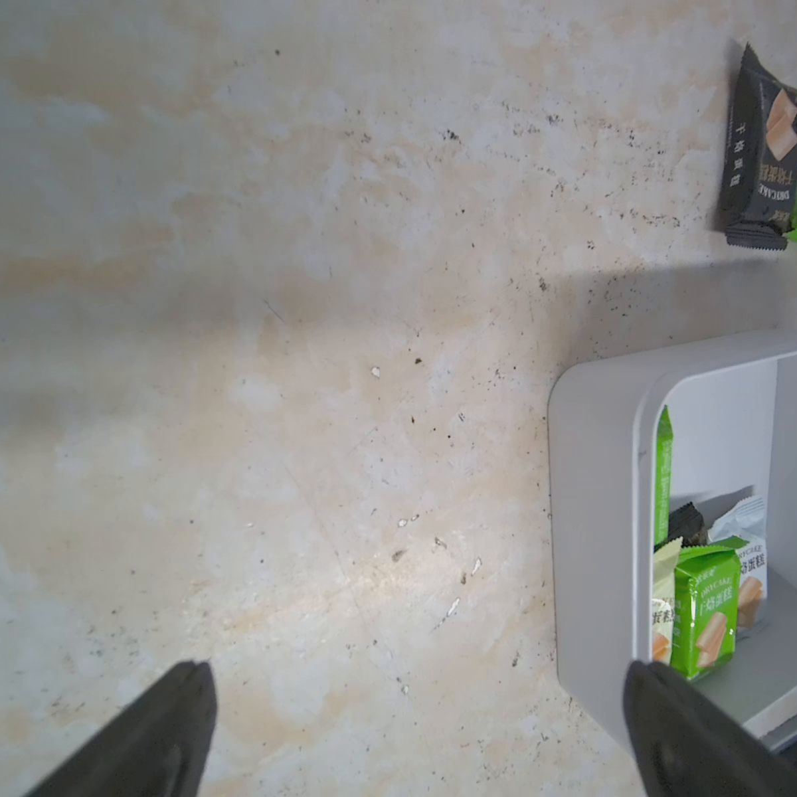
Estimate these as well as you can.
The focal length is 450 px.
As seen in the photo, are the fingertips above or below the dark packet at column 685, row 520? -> below
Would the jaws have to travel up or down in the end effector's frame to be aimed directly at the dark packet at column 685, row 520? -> down
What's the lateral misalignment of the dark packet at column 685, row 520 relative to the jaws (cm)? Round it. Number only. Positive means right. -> 17
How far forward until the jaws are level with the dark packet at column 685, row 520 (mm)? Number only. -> 140
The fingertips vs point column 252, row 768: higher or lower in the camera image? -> higher
